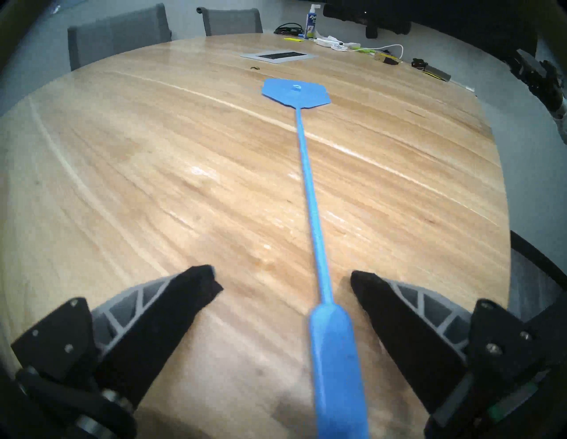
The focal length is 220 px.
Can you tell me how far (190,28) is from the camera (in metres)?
1.627

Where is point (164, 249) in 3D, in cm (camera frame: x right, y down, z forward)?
(-7.0, 1.9, 12.3)

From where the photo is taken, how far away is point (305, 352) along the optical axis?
95 millimetres

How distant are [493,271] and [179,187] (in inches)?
9.71

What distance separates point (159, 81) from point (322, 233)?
1.288 ft

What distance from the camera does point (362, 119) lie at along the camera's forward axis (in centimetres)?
28.4

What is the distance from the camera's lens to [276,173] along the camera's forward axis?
182 millimetres

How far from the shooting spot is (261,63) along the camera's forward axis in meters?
0.469

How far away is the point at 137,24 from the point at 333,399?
49.94 inches

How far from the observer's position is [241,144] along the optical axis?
0.208m

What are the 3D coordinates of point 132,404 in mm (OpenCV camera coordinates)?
(-45, 57, 50)

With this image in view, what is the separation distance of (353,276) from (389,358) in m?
0.044

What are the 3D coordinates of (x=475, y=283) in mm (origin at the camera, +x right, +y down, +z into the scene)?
(133, 45, 127)

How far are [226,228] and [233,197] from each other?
1.16 inches

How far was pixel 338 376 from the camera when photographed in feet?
0.277

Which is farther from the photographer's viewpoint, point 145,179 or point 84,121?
point 84,121

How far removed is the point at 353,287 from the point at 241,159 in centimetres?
14.0

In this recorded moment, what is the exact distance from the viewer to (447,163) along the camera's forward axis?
23.3 cm

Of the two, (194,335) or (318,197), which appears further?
(318,197)

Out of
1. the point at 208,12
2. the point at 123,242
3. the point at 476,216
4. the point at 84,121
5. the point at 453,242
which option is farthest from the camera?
the point at 208,12

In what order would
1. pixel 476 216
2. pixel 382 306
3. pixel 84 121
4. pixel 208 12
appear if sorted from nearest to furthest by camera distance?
pixel 382 306 < pixel 476 216 < pixel 84 121 < pixel 208 12

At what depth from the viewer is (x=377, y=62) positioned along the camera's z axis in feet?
2.390

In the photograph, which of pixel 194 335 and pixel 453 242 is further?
pixel 453 242
